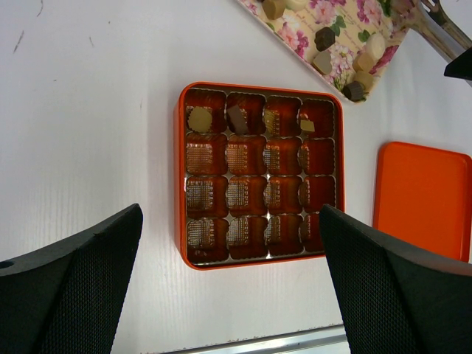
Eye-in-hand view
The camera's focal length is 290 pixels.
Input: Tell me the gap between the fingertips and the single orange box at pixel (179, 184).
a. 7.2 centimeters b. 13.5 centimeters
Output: b
